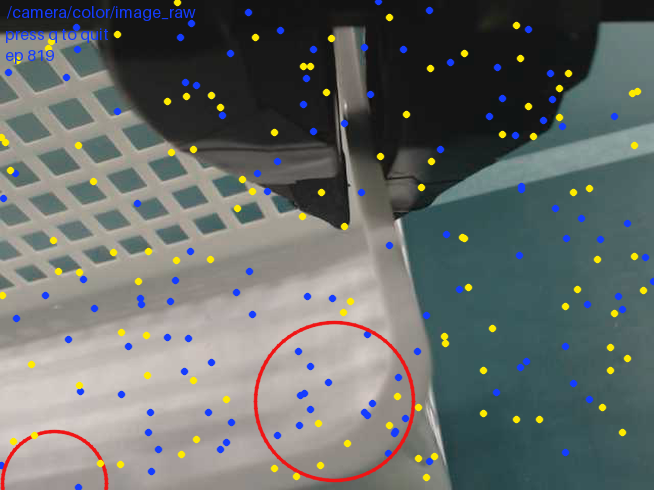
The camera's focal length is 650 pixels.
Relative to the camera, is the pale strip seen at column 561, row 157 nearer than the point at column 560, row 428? No.
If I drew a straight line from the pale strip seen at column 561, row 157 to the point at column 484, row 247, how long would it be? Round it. 0.05 meters.
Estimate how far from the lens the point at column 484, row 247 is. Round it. 0.24 meters.
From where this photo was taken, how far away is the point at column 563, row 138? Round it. 0.25 meters.
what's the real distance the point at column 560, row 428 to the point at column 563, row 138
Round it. 0.11 meters.
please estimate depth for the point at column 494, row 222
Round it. 0.25 meters.
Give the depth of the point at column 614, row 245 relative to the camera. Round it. 0.23 meters.
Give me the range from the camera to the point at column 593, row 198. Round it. 0.24 meters.
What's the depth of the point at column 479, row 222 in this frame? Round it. 0.25 meters.
